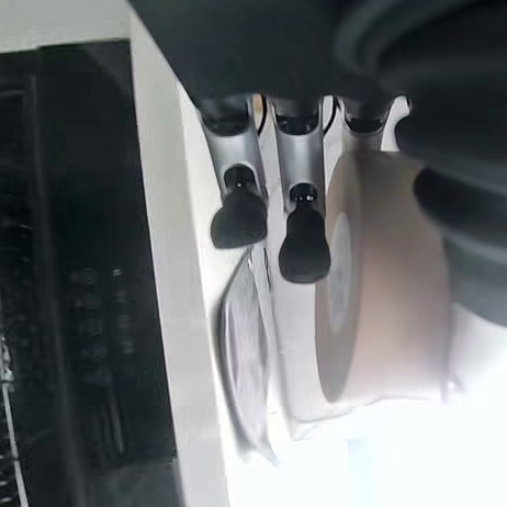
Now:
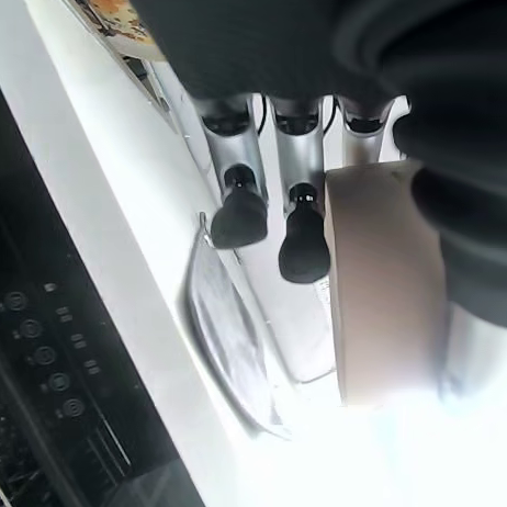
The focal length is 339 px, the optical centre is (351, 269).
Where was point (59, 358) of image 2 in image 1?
[104, 332]
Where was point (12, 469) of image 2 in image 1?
[30, 419]
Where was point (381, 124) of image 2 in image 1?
on the gripper
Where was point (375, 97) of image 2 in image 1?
on the gripper
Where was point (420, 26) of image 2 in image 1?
on the gripper
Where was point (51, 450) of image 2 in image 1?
[68, 411]
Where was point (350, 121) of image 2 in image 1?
on the gripper
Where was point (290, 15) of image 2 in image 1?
on the gripper
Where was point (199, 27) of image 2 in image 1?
on the gripper
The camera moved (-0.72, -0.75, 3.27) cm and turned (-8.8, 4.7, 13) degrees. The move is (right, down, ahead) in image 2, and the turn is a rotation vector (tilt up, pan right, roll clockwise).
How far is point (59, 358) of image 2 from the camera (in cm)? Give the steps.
Same point in image 1: (104, 332)
Lens distortion: small
Without the rotation = (104, 332) rotated by (8.8, -4.7, -13) degrees = (83, 341)
Disparity in x = 83 - 59 = 24 px
Pixels from centre = 83 - 351 = -268 px
Depth = (focal length * move right - pixels from centre * move ahead) / disparity = (339 * (-0.72) - (-268) * 3.27) / 24 = (-244.08 - (-876.36)) / 24 = 632.28 / 24 = 26.3 cm
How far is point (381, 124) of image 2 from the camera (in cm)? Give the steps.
Same point in image 1: it moves with the camera, so can't triangulate
Depth: about 11.7 cm
